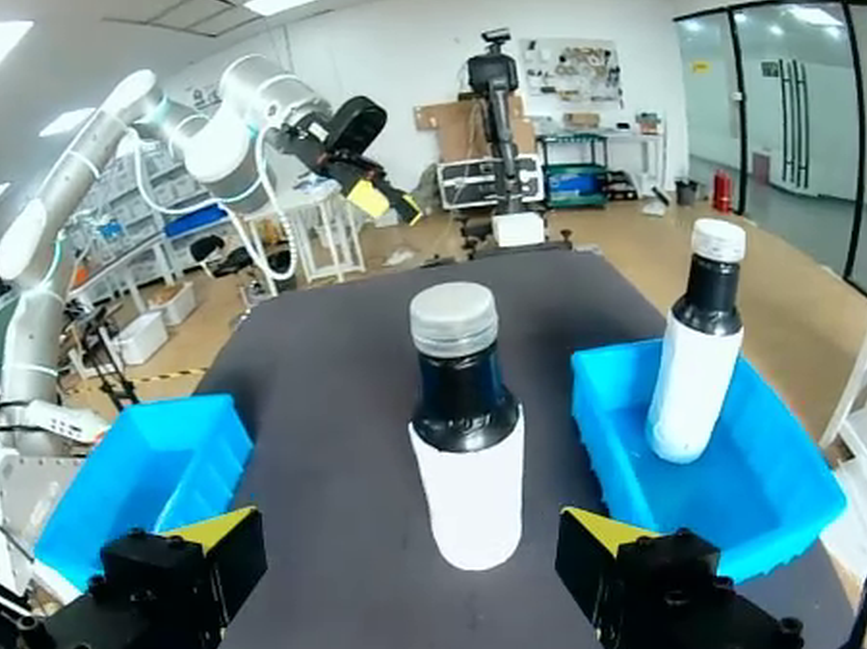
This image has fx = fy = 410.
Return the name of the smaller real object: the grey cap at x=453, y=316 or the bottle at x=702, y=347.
grey cap

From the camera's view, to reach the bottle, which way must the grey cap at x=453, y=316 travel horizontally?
right

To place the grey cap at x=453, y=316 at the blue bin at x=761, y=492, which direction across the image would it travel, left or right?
right

